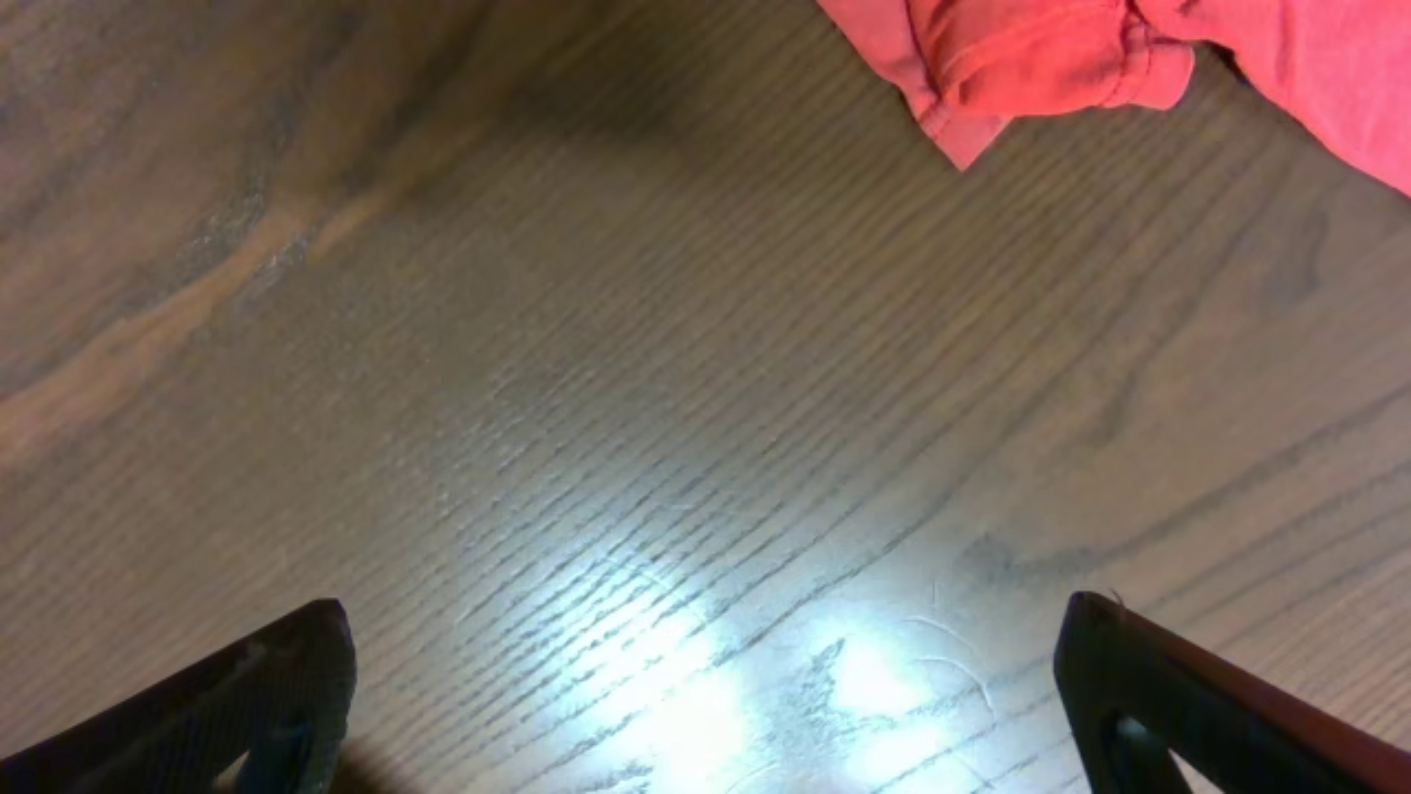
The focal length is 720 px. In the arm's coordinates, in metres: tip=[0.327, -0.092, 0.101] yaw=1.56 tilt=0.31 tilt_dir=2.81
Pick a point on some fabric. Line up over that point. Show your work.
Fabric: at (986, 62)
Spot straight below the gripper: (660, 462)
Offset right in the image ≈ 0.083 m
Offset up in the image ≈ 0.108 m
Image right, in the arm's axes = (cos(yaw), sin(yaw)) = (cos(1.56), sin(1.56)) = (0.011, 1.000)
Image up, in the arm's axes = (-sin(yaw), cos(yaw)) = (-1.000, 0.011)
Move = offset right × image right + offset up × image up = 0.083 × (0.011, 1.000) + 0.108 × (-1.000, 0.011) = (-0.107, 0.084) m
Target = tip + move = (0.327, -0.092) + (-0.107, 0.084) = (0.220, -0.008) m
Length of the move = √((-0.107)² + 0.084²) = 0.136 m
Lined up already (within 0.02 m)? 0.136 ≥ 0.02, so no
